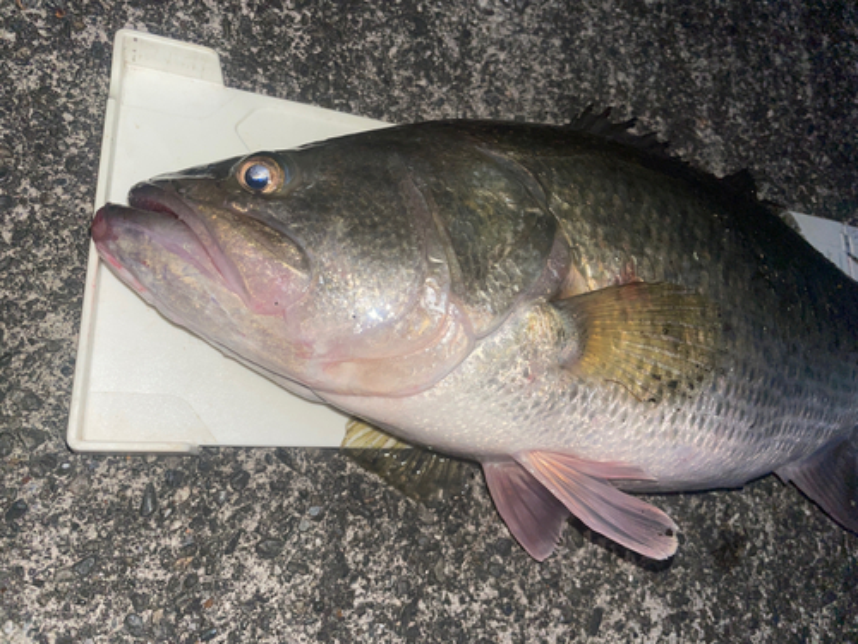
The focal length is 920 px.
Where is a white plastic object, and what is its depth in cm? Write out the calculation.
Position in the image: (129, 332)
Endpoints: (177, 449), (187, 47)
Size in the image = √((187 - 177)² + (449 - 47)²) = 402 px
Actual size ≈ 18.5 cm
Depth = focal length × actual size / size in the image = 920 × 18.5 / 402 = 42.3 cm
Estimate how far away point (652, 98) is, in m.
0.570
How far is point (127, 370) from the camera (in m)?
0.408
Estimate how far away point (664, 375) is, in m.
0.399
